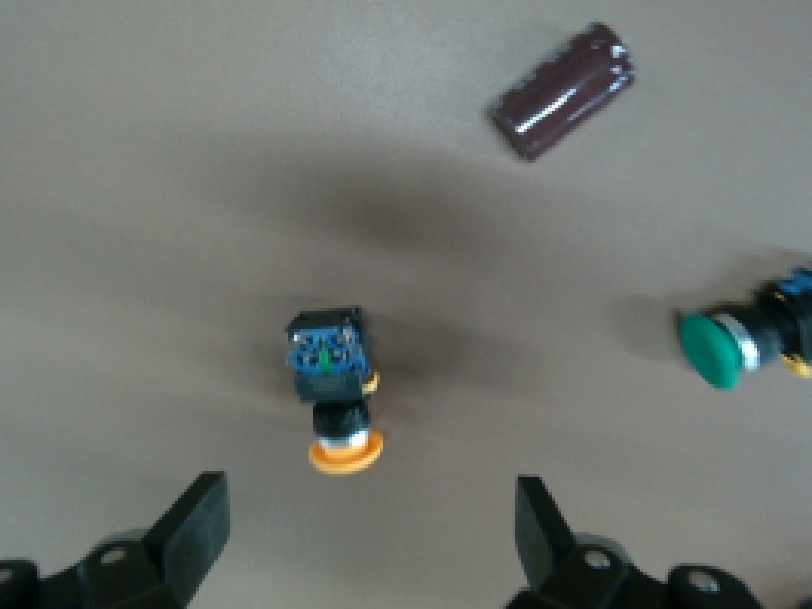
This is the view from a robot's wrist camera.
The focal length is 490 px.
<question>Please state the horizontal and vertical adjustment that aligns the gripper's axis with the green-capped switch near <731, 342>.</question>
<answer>16.0 centimeters right, then 3.6 centimeters up</answer>
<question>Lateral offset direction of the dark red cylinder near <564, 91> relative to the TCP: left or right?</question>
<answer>right</answer>
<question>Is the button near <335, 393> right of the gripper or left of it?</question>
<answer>left</answer>
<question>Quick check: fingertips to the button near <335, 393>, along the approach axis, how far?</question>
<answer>around 7.8 centimeters</answer>
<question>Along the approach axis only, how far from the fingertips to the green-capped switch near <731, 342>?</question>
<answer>around 6.4 centimeters</answer>
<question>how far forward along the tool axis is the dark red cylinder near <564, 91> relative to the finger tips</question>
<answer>around 4.6 centimeters</answer>
